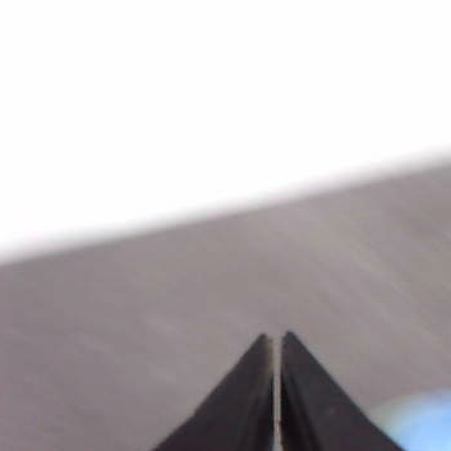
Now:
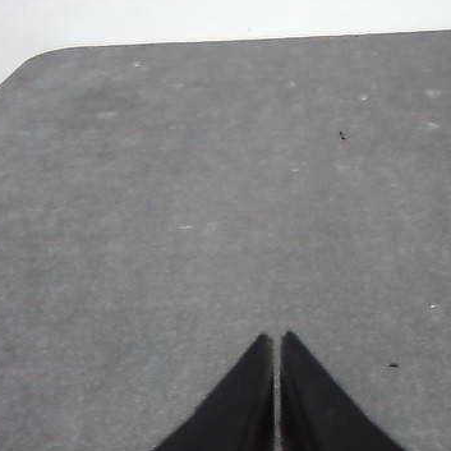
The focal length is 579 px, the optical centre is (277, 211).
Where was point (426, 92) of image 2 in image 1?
[153, 326]
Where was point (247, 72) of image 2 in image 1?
out of view
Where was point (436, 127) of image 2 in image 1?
[163, 377]
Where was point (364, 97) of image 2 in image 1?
[97, 346]
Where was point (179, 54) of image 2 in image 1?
out of view
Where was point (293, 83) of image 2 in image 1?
[24, 336]
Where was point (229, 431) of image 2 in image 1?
on the gripper
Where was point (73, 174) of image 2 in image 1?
out of view
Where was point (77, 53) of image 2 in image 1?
out of view
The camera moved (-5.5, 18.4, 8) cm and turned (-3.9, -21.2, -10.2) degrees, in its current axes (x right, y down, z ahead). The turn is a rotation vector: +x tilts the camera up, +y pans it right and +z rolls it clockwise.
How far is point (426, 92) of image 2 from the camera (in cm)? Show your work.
In image 1: (153, 326)
Lens distortion: small
Without the rotation = (153, 326) rotated by (3.9, 21.2, 10.2) degrees = (354, 280)
Shift in y = 280 − 92 = 188 px
Pixels from centre = 280 − 211 = 69 px
Depth = (focal length × move down − pixels from centre × move ahead) ÷ shift = (579 × 18.4 − 69 × 8) ÷ 188 = (10653.6 − 552) ÷ 188 = 10101.6 ÷ 188 = 53.7 cm
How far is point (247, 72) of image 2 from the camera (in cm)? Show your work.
In image 1: out of view, so can't triangulate
Depth ≈ 60.7 cm
